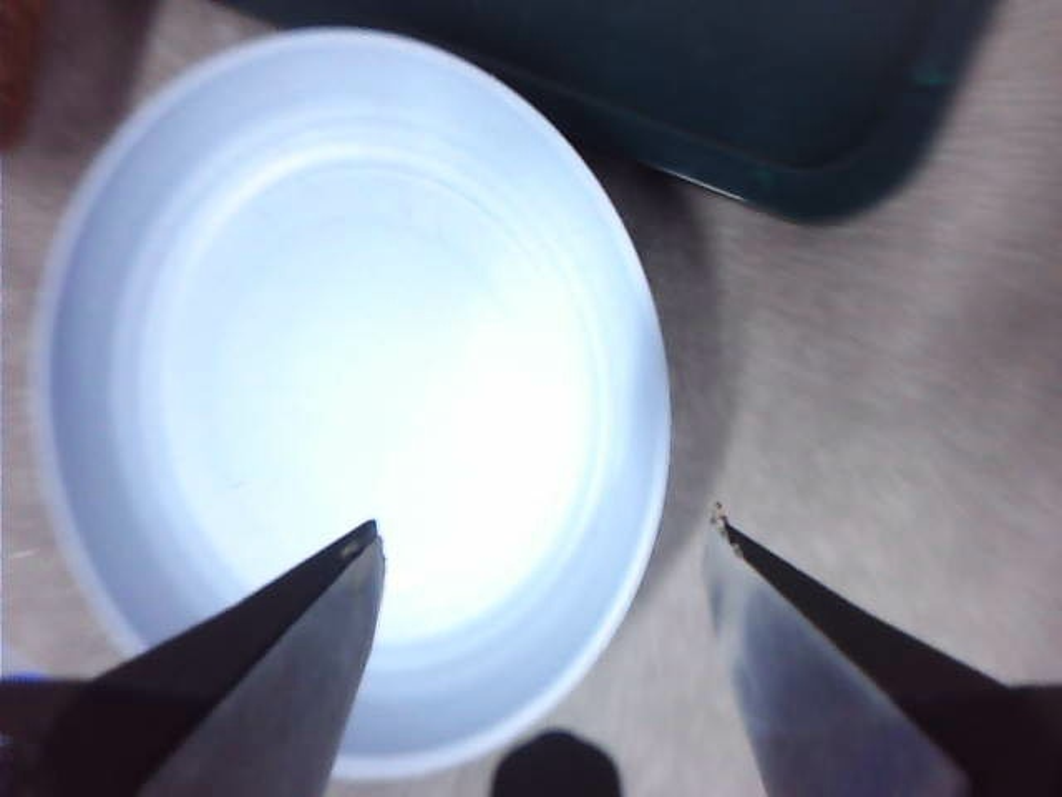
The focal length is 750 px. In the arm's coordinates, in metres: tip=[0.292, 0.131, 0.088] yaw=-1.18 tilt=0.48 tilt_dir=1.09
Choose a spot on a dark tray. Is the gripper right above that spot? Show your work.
Dark tray: pixel (794, 107)
Where the gripper would land: (619, 495)
Gap right in the image ≈ 0.041 m
Gap up in the image ≈ 0.097 m
Image right, in the arm's axes = (cos(yaw), sin(yaw)) = (cos(-1.18), sin(-1.18)) = (0.381, -0.925)
Image up, in the arm's axes = (-sin(yaw), cos(yaw)) = (0.925, 0.381)
Move = gap right × image right + gap up × image up = 0.041 × (0.381, -0.925) + 0.097 × (0.925, 0.381) = (0.105, -0.001) m
New position = tip + move = (0.292, 0.131) + (0.105, -0.001) = (0.397, 0.130) m
Distance to move = √(0.105² + (-0.001)²) = 0.105 m
Lined up (within 0.02 m)? 0.105 ≥ 0.02, so no
